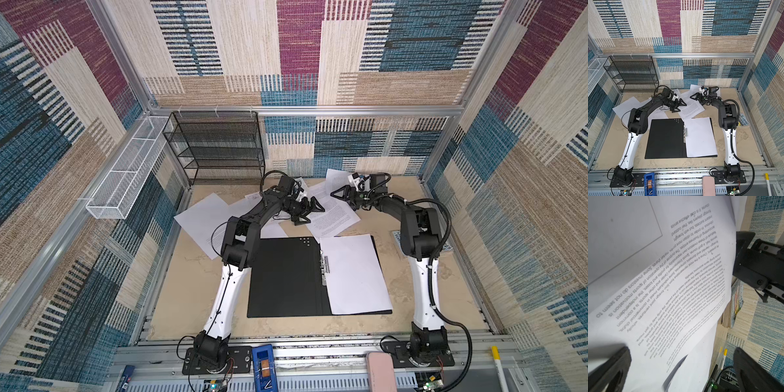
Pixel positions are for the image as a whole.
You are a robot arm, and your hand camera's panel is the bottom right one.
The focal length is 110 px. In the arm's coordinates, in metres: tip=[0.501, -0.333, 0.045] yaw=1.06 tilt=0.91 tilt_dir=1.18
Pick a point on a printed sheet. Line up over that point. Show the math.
Printed sheet: pixel (683, 290)
Going straight down, the gripper lands at: (654, 334)
Gap right in the image ≈ 0.047 m
Gap up in the image ≈ 0.033 m
Image right, in the arm's axes = (cos(yaw), sin(yaw)) = (cos(1.06), sin(1.06)) = (0.489, 0.872)
Image up, in the arm's axes = (-sin(yaw), cos(yaw)) = (-0.872, 0.489)
Move = gap right × image right + gap up × image up = 0.047 × (0.489, 0.872) + 0.033 × (-0.872, 0.489) = (-0.006, 0.057) m
Target = tip + move = (0.501, -0.333) + (-0.006, 0.057) = (0.495, -0.276) m
Length of the move = √((-0.006)² + 0.057²) = 0.057 m
Lined up already (within 0.02 m)? 0.057 ≥ 0.02, so no
